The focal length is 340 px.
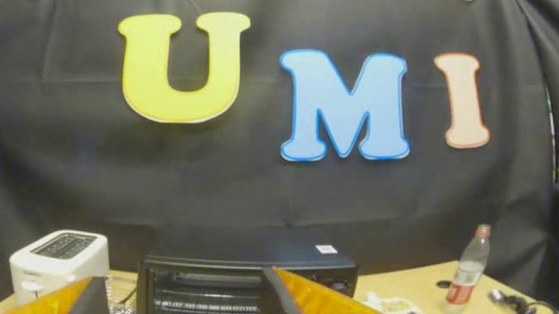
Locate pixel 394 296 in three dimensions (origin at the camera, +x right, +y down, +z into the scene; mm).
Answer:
(311, 384, 736)

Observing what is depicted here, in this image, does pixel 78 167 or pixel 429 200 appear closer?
pixel 78 167

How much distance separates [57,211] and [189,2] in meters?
0.76

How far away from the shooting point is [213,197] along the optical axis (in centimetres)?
81.6

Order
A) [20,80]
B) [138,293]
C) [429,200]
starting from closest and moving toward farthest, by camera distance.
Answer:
1. [138,293]
2. [20,80]
3. [429,200]

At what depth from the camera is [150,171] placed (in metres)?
0.79

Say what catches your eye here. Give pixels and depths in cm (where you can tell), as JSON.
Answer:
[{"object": "white toaster", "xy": [58, 260], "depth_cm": 45.7}, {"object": "black electric oven", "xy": [235, 283]}, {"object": "plastic bottle", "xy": [469, 258]}]

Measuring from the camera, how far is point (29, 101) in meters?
0.70

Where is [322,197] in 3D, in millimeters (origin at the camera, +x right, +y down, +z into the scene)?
(114, 119, 865)

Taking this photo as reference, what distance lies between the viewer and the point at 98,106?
75.1 centimetres

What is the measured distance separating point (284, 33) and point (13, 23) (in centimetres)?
81.7

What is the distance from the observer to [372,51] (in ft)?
2.99

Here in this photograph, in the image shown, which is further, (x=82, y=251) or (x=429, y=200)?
(x=429, y=200)

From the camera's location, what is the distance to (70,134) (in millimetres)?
734

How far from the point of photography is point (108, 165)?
2.499 feet

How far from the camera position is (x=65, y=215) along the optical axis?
739 mm

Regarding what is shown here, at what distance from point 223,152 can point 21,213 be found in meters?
0.60

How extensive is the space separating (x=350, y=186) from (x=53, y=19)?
1012mm
